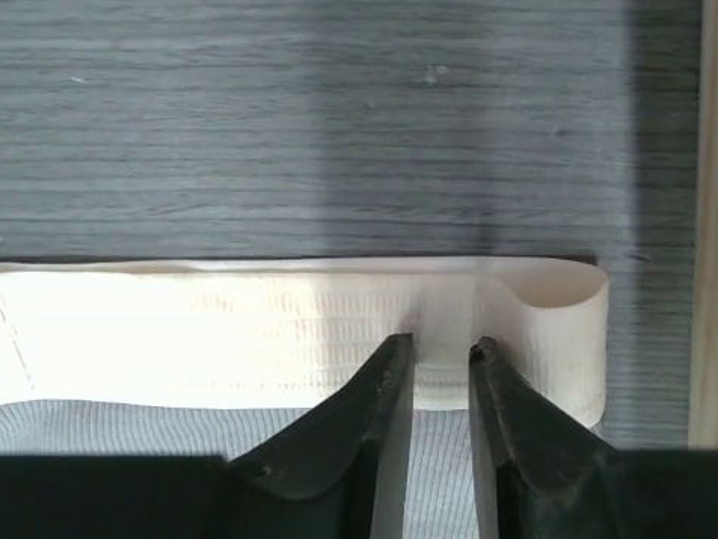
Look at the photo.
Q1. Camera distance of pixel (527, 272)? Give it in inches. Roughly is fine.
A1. 5 in

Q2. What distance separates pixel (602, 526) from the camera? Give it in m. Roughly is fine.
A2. 0.04 m

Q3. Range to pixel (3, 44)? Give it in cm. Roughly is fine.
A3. 14 cm

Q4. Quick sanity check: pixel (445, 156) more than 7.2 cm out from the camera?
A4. Yes

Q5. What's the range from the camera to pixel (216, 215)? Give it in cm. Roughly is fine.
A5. 15 cm

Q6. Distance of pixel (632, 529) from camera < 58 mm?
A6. Yes

